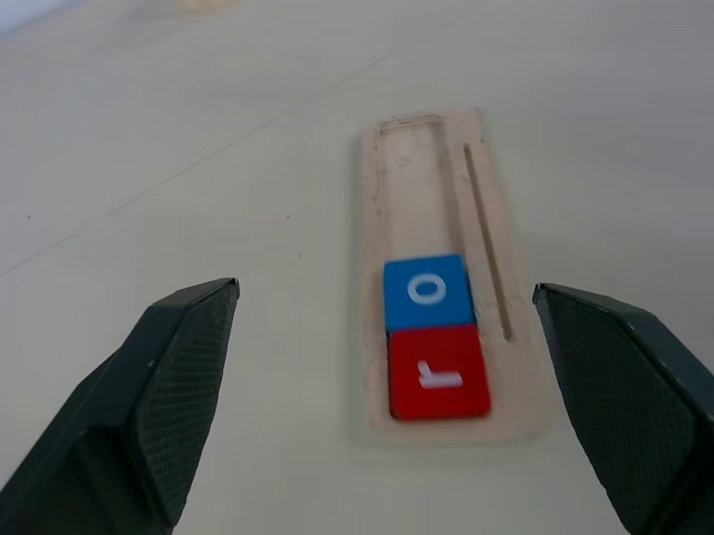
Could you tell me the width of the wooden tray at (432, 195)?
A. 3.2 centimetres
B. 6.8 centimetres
B

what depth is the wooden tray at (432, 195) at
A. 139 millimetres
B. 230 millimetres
B

